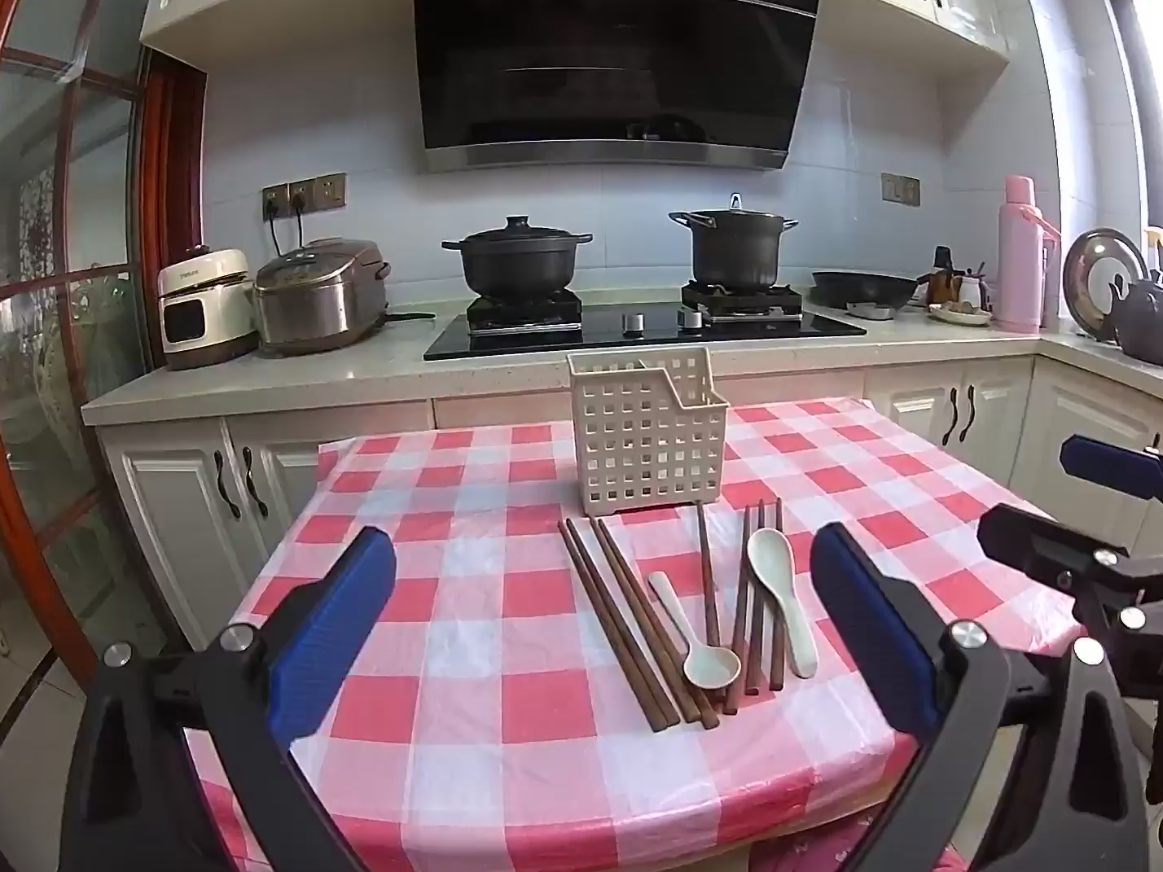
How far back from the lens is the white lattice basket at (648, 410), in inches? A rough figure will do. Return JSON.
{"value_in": 18}
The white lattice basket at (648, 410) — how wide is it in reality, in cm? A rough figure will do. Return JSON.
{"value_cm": 14}
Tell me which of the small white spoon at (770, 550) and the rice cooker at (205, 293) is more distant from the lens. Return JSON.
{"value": "rice cooker"}
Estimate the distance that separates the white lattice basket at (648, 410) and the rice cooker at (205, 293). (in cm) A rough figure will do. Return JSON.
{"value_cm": 95}
